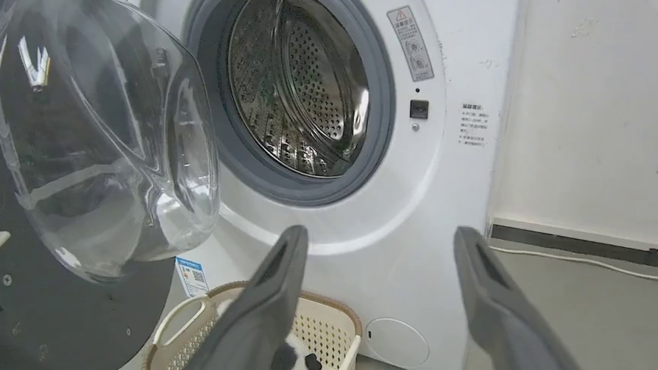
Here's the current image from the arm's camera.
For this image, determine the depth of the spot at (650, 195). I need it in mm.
It's roughly 768 millimetres from the lens.

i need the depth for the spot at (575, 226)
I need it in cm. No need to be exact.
I'd say 87 centimetres.

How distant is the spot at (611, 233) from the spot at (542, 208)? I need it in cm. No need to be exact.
Roughly 18 centimetres in a straight line.

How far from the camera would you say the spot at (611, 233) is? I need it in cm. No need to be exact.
84 centimetres.

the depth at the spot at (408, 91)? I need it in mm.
The camera is 437 millimetres from the spot at (408, 91).

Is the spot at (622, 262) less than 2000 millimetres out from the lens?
Yep.

